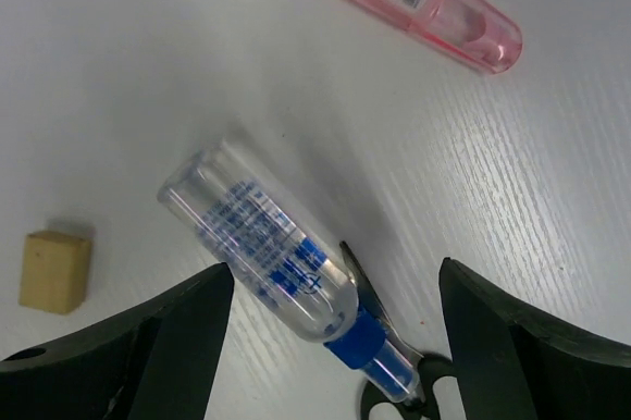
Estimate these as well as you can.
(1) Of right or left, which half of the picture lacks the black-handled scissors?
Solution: Left.
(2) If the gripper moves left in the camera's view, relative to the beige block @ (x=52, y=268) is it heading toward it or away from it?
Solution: Toward it.
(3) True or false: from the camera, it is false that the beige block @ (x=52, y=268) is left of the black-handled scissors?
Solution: False.
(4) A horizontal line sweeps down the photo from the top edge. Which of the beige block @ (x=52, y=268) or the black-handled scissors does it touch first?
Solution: The beige block.
